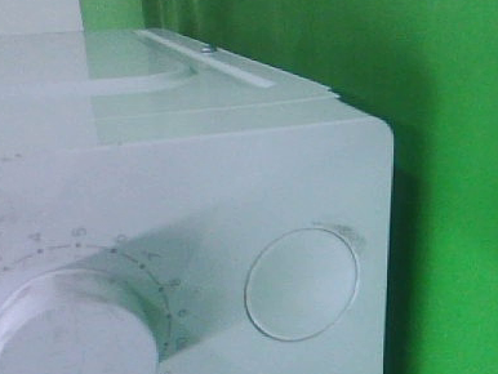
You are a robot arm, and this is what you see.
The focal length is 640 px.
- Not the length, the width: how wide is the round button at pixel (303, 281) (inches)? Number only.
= 1.4
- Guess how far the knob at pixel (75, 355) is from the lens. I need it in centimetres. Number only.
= 14.8
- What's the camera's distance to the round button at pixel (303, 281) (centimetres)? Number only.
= 18.3
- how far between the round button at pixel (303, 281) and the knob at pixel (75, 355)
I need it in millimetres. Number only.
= 65
